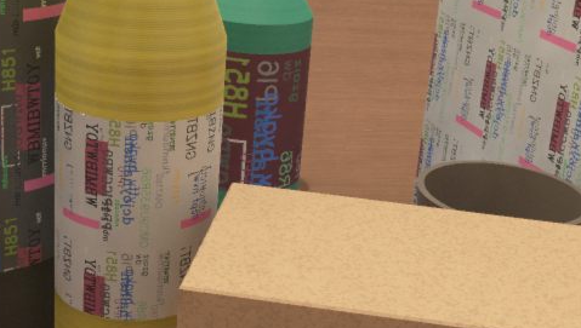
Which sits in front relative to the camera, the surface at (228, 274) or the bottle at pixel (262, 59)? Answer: surface at (228, 274)
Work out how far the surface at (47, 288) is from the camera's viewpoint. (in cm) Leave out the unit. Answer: 40.1
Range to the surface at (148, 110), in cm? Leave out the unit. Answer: 33.0
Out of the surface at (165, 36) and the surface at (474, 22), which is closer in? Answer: surface at (165, 36)
